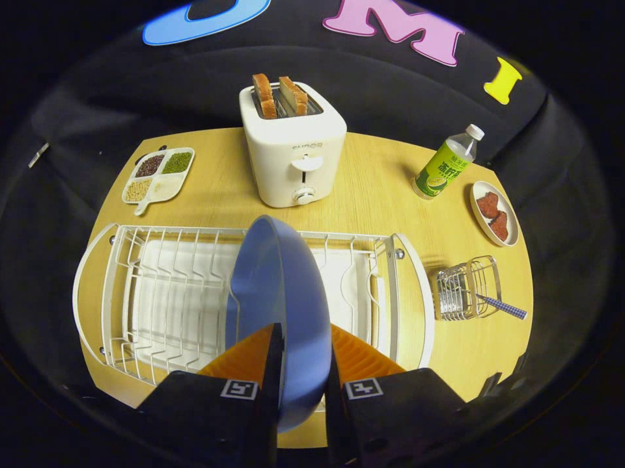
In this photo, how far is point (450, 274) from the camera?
0.899 ft

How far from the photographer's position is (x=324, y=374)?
0.07 meters

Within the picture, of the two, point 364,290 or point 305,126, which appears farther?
point 364,290

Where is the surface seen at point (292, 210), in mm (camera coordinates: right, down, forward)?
(-32, -44, 347)

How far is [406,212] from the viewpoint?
0.38 metres

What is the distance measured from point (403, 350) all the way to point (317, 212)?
293mm

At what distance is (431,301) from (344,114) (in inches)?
20.95

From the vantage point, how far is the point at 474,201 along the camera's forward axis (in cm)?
38.7

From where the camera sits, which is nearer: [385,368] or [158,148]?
[385,368]

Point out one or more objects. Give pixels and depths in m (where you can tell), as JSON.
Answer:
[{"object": "green-labelled plastic bottle", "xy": [446, 163], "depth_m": 0.301}, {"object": "round blue plate", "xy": [278, 305]}, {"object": "blue checked handle", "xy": [502, 307]}, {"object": "small wire basket", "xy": [467, 289]}, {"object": "white wire dish rack", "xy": [142, 293]}, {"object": "white toaster", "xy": [295, 152], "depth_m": 0.227}]

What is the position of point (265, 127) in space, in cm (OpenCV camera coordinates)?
(-5.0, -13.7, 20.7)

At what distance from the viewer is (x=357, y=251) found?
31.1cm

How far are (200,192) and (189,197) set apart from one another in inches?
0.91

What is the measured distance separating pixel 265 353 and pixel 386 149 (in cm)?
52.0

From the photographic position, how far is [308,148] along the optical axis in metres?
0.23

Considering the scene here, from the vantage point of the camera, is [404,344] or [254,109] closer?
[254,109]

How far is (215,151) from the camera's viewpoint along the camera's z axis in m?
0.39

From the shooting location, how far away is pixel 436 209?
0.39m
